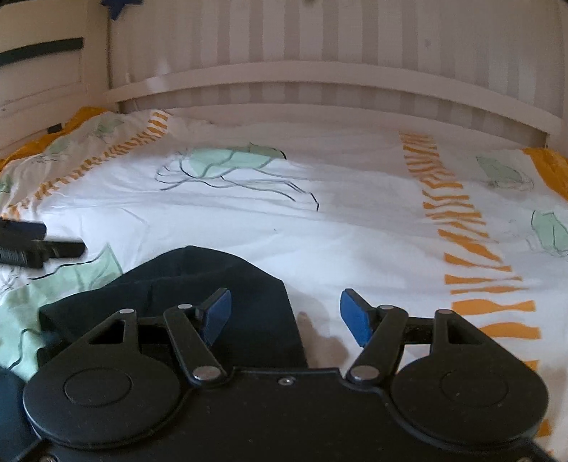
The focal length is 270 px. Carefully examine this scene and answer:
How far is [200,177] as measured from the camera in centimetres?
46.2

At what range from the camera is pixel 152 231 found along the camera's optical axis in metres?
0.313

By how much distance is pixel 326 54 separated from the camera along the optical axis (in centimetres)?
69.2

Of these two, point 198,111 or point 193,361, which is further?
point 198,111

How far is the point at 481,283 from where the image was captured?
0.220 metres

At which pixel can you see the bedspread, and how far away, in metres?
(356, 230), 0.286 metres

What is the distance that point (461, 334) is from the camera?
7.0 cm

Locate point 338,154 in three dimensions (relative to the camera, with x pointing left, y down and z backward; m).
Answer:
(-0.116, -0.163, -0.547)

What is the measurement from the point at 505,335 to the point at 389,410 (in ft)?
0.711

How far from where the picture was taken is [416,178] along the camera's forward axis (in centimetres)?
46.3

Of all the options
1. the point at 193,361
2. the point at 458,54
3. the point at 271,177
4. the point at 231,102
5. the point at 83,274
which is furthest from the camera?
the point at 231,102

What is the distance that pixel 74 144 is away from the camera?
0.637m

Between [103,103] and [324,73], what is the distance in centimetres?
100.3

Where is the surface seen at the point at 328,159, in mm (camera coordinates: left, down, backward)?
(-89, -145, -523)

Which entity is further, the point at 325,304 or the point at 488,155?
the point at 488,155

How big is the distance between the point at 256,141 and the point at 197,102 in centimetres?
45.6

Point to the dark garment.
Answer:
(226, 284)

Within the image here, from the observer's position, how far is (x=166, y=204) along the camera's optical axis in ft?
1.147

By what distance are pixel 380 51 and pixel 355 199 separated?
0.588m
